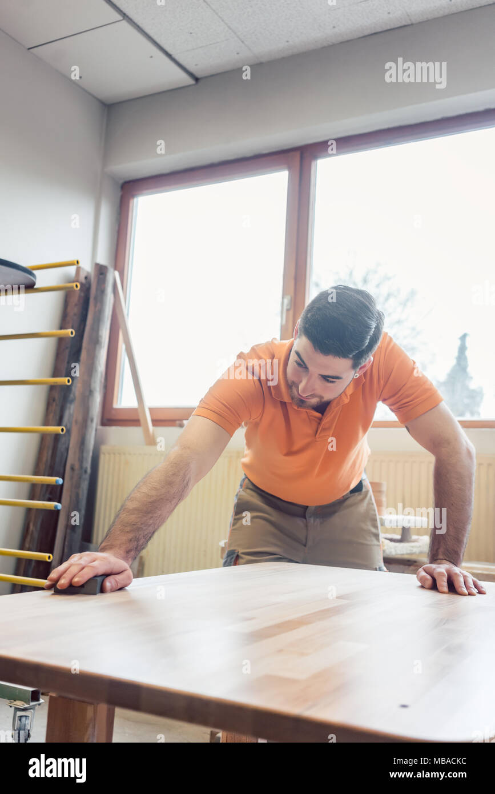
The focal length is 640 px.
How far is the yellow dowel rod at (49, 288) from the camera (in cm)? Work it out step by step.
Edges: (24, 291), (80, 285)
Real span: about 26.2 cm
Span in pixels = sqrt((80 - 24)^2 + (291 - 285)^2) = 56 px
Distance from the camera = focal length * real span / span in pixels = 640 * 26.2 / 56 = 299.4 cm
